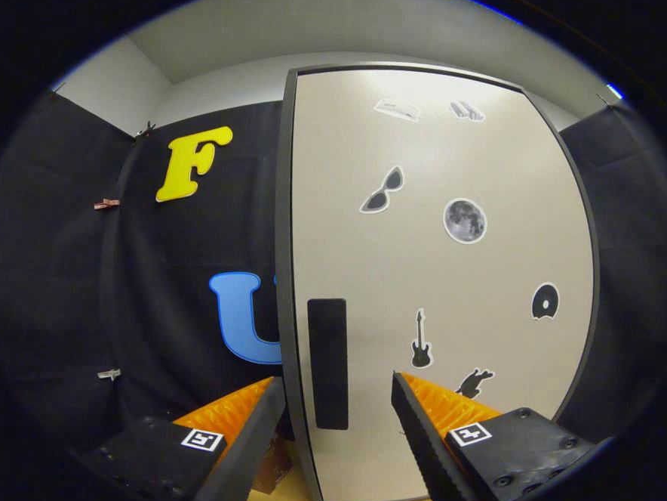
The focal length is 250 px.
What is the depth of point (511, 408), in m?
0.19
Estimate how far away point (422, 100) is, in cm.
20.5
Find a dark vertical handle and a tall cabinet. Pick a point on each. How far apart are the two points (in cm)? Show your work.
Dark vertical handle: at (328, 363), depth ≈ 20.5 cm
Tall cabinet: at (443, 278), depth ≈ 20.2 cm
Difference across the image ≈ 13.2 cm
Depth difference = 20.5 − 20.2 = 0.3 cm
Total distance = √(difference across the image² + depth difference²) = √(13.2² + 0.3²) = 13.2 cm
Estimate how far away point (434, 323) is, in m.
0.20
